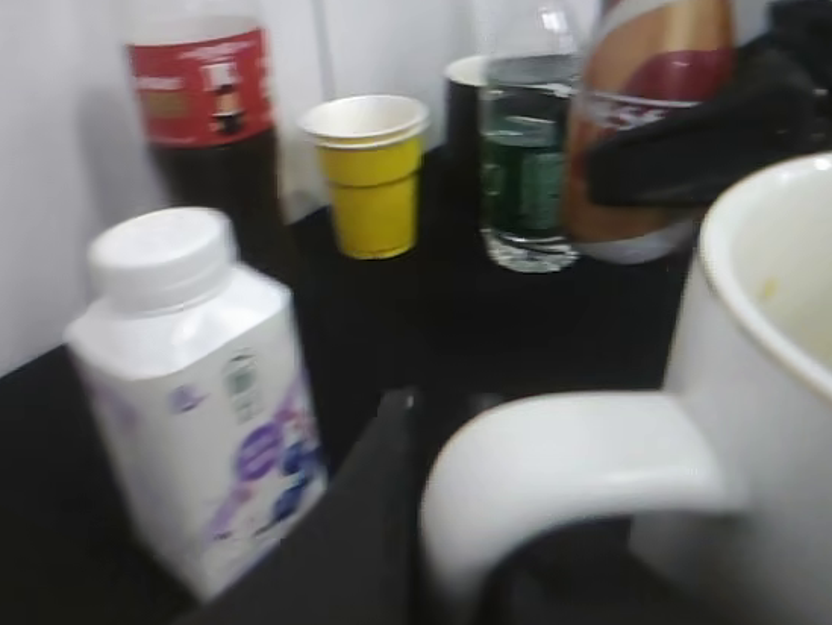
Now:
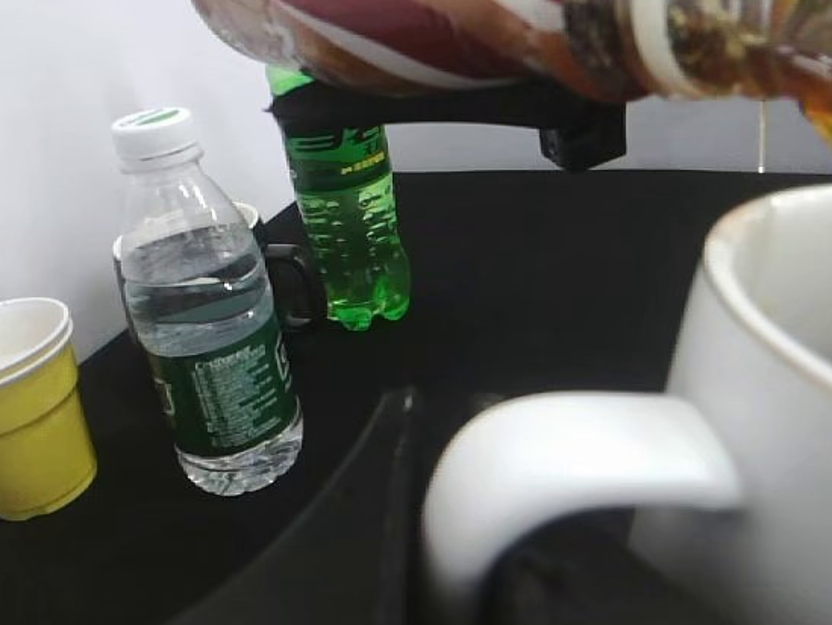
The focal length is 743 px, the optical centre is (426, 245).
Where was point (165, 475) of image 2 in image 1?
[470, 252]
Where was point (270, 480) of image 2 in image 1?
[553, 268]
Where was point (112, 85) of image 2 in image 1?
out of view
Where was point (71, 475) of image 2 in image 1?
[401, 235]
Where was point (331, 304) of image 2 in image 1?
hidden
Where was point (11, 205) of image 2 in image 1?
[369, 27]
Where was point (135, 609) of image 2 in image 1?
[457, 324]
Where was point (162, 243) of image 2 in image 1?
[523, 51]
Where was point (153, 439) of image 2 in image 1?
[456, 228]
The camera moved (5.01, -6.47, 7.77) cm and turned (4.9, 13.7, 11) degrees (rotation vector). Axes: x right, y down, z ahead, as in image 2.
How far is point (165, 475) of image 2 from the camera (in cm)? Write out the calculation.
Match in image 1: (470, 252)
Lens distortion: small
Without the rotation = (470, 252) rotated by (-4.9, -13.7, -11) degrees = (298, 325)
Shift in y = 325 - 475 = -150 px
Pixels from centre = 325 - 245 = 80 px
Depth = (focal length * move down - pixels from centre * move ahead) / shift = (743 * (-6.47) - 80 * 7.77) / (-150) = (-4807.21 - 621.6) / (-150) = -5428.81 / (-150) = 36.2 cm
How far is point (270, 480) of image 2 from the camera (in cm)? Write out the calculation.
Match in image 1: (553, 268)
Lens distortion: small
Without the rotation = (553, 268) rotated by (-4.9, -13.7, -11) degrees = (383, 324)
Shift in y = 324 - 480 = -156 px
Pixels from centre = 324 - 245 = 79 px
Depth = (focal length * move down - pixels from centre * move ahead) / shift = (743 * (-6.47) - 79 * 7.77) / (-156) = (-4807.21 - 613.83) / (-156) = -5421.04 / (-156) = 34.8 cm
